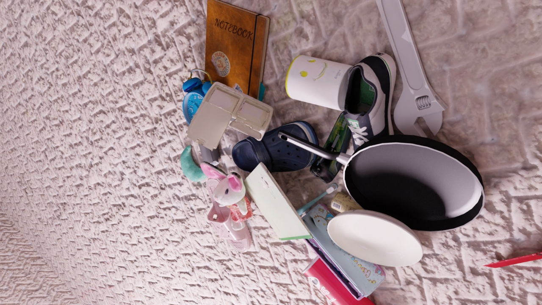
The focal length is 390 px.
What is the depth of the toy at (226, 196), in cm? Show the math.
Edge pixels: (211, 164), (236, 222)
Actual size across the line of sight ≈ 15.9 cm
Size in the image = √((236 − 211)² + (222 − 164)²) = 63 px
Distance = focal length × actual size / size in the image = 390 × 15.9 / 63 = 98.4 cm
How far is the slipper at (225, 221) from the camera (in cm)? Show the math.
Edge pixels: (205, 182), (248, 249)
Actual size across the line of sight ≈ 22.0 cm
Size in the image = √((248 − 205)² + (249 − 182)²) = 80 px
Distance = focal length × actual size / size in the image = 390 × 22.0 / 80 = 107.2 cm
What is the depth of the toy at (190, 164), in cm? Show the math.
Edge pixels: (186, 146), (202, 181)
Actual size across the line of sight ≈ 10.7 cm
Size in the image = √((202 − 186)² + (181 − 146)²) = 38 px
Distance = focal length × actual size / size in the image = 390 × 10.7 / 38 = 109.8 cm
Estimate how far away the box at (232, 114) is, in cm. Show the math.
Edge pixels: (198, 108), (262, 138)
Actual size across the line of sight ≈ 13.8 cm
Size in the image = √((262 − 198)² + (138 − 108)²) = 71 px
Distance = focal length × actual size / size in the image = 390 × 13.8 / 71 = 75.8 cm
